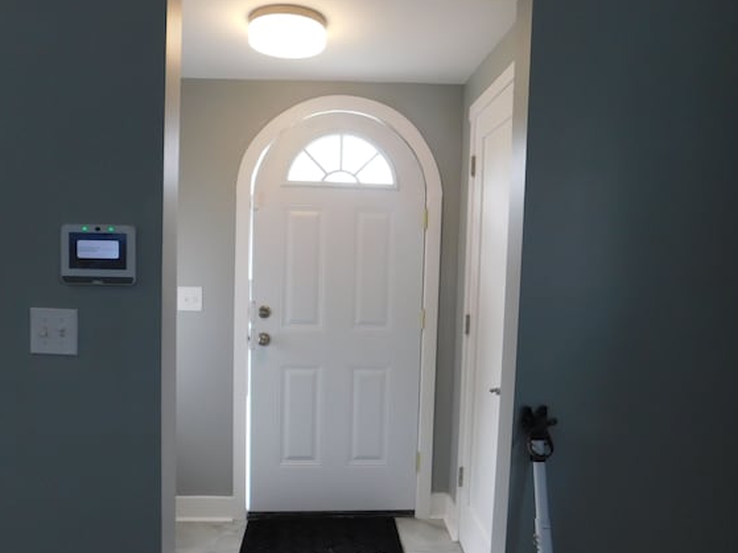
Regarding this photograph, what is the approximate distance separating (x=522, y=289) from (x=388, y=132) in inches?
63.6

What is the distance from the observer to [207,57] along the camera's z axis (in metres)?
2.30

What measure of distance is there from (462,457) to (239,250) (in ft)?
5.00

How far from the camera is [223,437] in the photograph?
261 centimetres

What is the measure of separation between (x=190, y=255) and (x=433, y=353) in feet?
4.46

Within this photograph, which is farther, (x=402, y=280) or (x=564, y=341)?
(x=402, y=280)

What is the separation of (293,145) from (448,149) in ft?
2.63

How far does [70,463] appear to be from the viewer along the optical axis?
1.20 m

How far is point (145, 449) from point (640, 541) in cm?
126

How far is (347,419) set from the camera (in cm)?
267

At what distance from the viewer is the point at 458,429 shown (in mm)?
2559

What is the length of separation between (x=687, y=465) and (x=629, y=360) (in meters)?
0.31

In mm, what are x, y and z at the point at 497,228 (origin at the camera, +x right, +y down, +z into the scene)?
(519, -192, 2076)

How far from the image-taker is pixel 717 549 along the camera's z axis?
132 cm

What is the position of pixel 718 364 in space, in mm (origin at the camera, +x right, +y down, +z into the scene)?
(884, 224, 1302)

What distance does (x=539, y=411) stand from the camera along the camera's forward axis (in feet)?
4.01

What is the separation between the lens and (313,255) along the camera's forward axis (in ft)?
8.60

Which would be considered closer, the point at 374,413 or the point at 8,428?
the point at 8,428

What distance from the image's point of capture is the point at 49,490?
1.20 metres

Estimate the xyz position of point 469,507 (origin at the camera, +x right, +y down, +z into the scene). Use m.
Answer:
(0.47, 1.08, 2.36)

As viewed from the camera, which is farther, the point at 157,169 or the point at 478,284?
the point at 478,284
